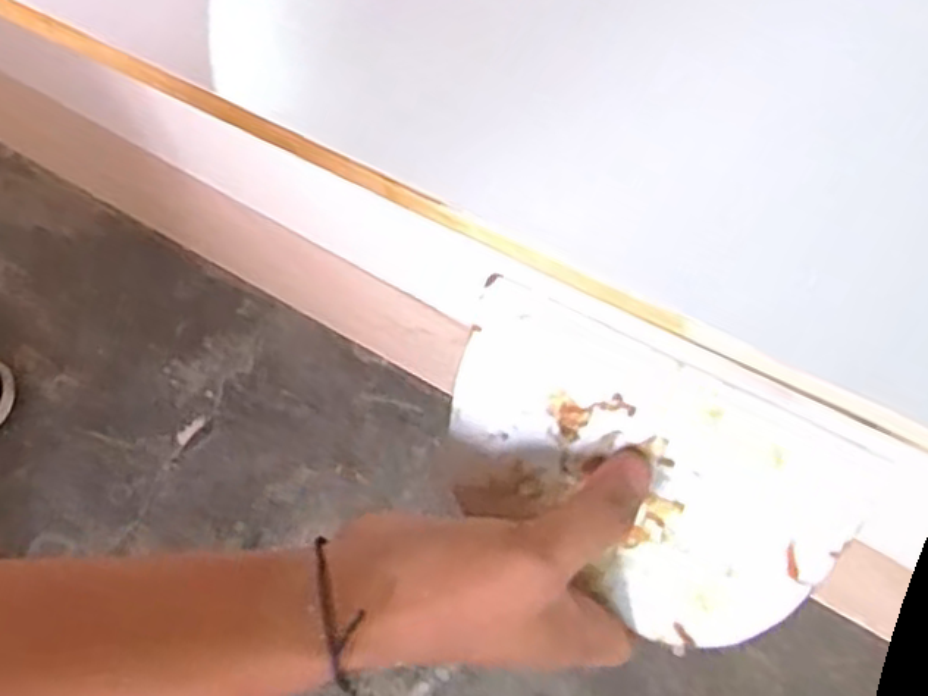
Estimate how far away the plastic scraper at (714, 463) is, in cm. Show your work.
Edges: (452, 390), (831, 571)
Physical size: about 15.6 cm
Size in the image = sqrt((831 - 452)^2 + (571 - 390)^2) = 420 px
Focal length: about 930 px
Distance = focal length * physical size / size in the image = 930 * 15.6 / 420 = 34.5 cm
